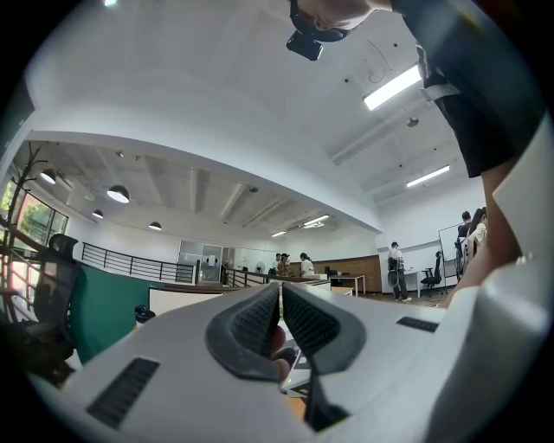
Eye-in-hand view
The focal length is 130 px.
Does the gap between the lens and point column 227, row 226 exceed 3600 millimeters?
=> yes
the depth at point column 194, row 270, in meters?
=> ~3.954 meters
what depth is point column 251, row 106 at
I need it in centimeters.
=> ~161.2 centimeters
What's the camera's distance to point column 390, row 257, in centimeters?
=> ~323.8 centimeters
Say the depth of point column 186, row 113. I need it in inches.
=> ~40.2 inches
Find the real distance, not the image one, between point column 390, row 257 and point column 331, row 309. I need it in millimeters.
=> ~4874 millimeters
